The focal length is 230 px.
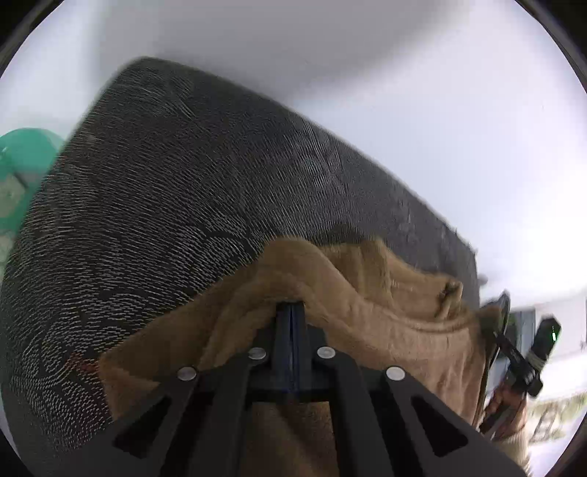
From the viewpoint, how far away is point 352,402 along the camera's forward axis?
0.057 m

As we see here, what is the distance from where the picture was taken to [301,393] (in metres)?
0.069
